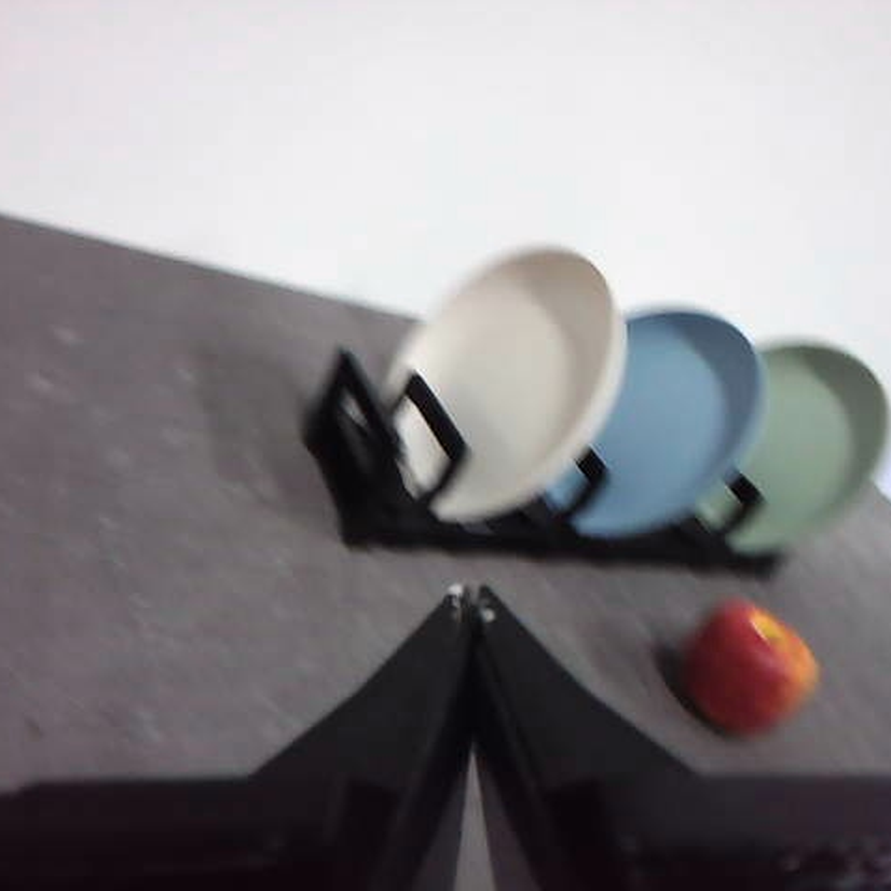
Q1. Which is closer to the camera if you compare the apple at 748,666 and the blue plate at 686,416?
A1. the apple

